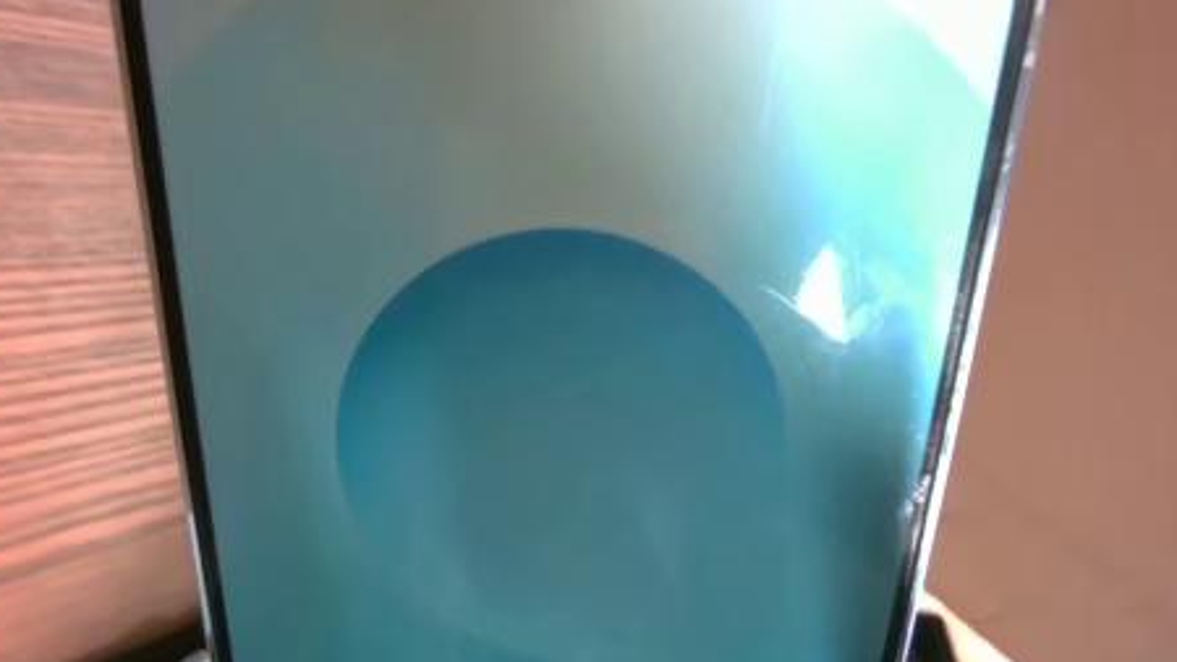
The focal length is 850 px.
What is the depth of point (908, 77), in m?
0.07
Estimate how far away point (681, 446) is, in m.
0.07
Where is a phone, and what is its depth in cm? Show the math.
Location: (576, 197)
Opposite edges: (179, 429), (950, 429)
Span in the image = 950 - 179 = 771 px
Actual span ≈ 6.7 cm
Distance = focal length × actual span / span in the image = 850 × 6.7 / 771 = 7.4 cm
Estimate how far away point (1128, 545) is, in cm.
75.1
